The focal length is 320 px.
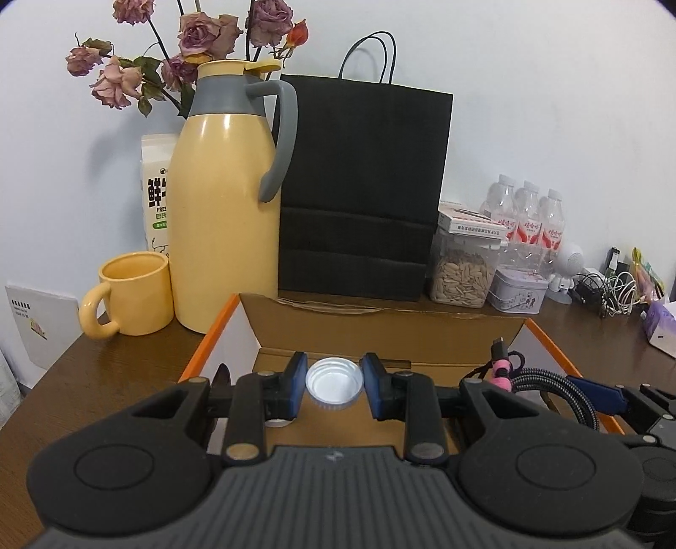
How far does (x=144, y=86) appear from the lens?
31.3 cm

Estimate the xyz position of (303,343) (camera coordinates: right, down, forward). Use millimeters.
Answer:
(-35, 65, 330)

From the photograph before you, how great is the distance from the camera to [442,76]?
45.5cm

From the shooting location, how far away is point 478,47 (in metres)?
0.423

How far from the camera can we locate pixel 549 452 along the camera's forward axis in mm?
50

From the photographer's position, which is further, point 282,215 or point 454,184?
point 454,184

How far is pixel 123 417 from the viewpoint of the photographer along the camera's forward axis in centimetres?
6.2

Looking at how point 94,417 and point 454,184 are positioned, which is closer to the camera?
point 94,417

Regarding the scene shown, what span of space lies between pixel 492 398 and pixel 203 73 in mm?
371

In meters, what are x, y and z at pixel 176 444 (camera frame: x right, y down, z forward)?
(-0.035, 0.036, 0.057)

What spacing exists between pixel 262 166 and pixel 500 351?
27.5cm

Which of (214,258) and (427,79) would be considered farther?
(427,79)

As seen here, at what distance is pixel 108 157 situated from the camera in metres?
0.501

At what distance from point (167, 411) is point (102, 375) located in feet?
0.887

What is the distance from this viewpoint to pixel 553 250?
1.730 ft

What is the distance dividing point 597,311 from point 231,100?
31.11 inches

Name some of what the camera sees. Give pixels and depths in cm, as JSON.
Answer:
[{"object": "black paper bag", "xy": [358, 190], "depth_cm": 43.9}, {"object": "wooden desk", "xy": [105, 363], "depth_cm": 27.2}, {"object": "yellow mug", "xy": [135, 296], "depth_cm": 30.9}, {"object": "open cardboard box", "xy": [380, 333], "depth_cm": 32.5}, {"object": "yellow jug", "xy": [223, 210], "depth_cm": 30.1}, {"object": "small white bottle cap", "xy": [333, 382], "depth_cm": 13.3}]

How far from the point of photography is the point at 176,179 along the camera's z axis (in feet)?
0.961
